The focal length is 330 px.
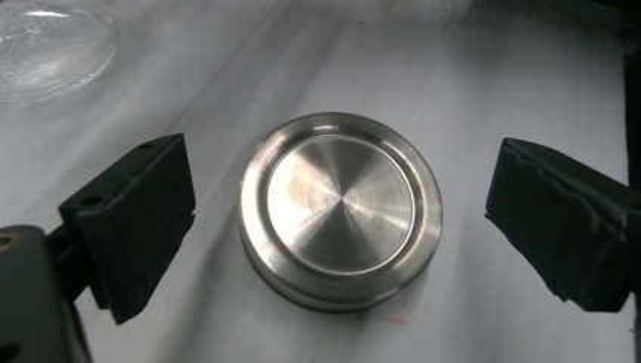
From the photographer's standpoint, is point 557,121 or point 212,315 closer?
point 212,315

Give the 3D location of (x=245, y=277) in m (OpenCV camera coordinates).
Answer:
(-0.026, 0.034, 0.116)

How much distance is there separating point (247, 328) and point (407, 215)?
0.066 m

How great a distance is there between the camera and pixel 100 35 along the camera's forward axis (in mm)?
156

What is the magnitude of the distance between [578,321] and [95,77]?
0.223 m

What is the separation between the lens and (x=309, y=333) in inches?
4.30

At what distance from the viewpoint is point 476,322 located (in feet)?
0.386

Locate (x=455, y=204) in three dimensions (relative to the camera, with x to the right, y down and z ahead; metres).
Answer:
(0.058, 0.010, 0.140)

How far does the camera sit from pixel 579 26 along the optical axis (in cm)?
21.5

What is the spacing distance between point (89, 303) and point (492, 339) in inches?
5.34

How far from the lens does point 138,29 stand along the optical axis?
0.162 metres

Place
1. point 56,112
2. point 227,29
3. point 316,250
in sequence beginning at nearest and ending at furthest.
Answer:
point 316,250, point 56,112, point 227,29

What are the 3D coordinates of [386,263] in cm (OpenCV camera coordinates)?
(2.2, 2.7, 10.6)

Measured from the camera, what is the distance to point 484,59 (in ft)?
0.610

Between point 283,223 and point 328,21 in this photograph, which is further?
point 328,21

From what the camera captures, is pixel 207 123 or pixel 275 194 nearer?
pixel 275 194

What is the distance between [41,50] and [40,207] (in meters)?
0.079

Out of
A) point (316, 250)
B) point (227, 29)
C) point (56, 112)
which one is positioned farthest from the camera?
point (227, 29)

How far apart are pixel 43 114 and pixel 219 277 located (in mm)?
103

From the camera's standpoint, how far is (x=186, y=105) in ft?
0.478

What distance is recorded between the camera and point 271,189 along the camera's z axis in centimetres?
11.2

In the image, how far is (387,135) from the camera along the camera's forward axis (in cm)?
12.6

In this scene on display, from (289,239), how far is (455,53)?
0.149 metres
